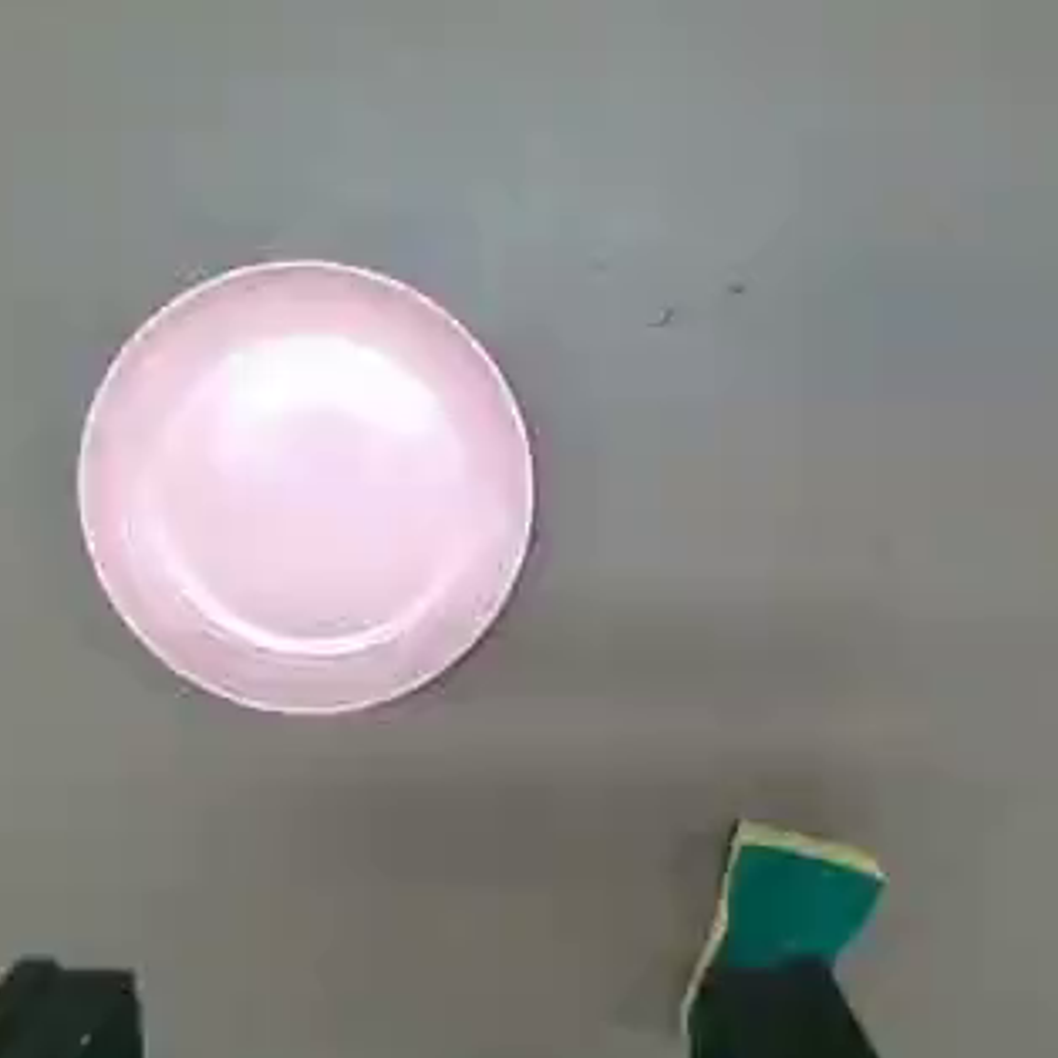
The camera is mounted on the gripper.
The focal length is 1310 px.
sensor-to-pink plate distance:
58.9cm
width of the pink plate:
19.8cm
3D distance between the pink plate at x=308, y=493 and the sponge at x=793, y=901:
28.8cm
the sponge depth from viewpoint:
59.5cm
